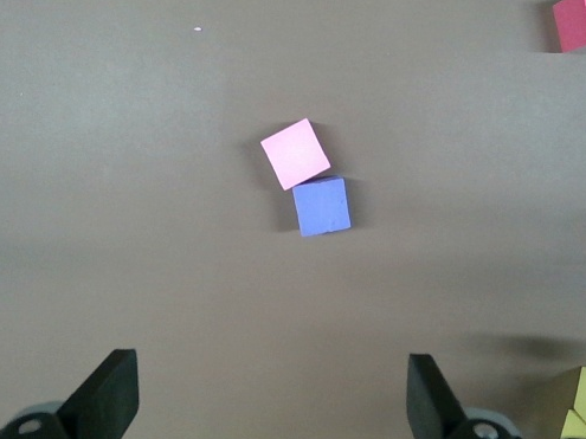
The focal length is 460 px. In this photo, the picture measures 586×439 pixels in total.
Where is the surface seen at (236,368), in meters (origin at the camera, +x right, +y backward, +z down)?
(-0.076, -0.625, 0.200)

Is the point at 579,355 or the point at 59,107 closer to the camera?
the point at 59,107

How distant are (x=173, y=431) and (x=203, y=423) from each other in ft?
0.141

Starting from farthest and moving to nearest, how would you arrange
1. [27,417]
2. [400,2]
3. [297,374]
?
1. [297,374]
2. [400,2]
3. [27,417]

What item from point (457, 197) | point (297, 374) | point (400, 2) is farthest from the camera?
point (297, 374)

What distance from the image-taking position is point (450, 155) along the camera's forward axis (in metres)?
0.577

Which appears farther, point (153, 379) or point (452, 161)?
point (153, 379)

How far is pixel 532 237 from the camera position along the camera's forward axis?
59.3cm

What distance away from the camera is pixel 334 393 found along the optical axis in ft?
2.067

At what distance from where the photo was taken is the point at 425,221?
590 millimetres

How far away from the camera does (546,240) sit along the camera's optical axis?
0.593 meters

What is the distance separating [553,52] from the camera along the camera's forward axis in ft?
1.821

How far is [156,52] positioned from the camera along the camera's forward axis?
559 millimetres

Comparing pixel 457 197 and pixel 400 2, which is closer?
pixel 400 2

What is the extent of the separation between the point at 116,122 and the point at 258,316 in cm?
30.8

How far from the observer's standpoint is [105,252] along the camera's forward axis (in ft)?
1.972

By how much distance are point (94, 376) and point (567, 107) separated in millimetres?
621

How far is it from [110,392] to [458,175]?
530 millimetres

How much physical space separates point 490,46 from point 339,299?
0.373 metres

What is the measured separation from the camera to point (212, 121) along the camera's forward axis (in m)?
0.572

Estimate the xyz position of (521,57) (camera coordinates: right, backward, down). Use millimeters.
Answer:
(285, -556, -202)

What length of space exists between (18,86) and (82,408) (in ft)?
1.889

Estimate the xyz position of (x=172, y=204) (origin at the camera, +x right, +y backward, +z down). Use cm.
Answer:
(-15.4, -59.0, -2.0)
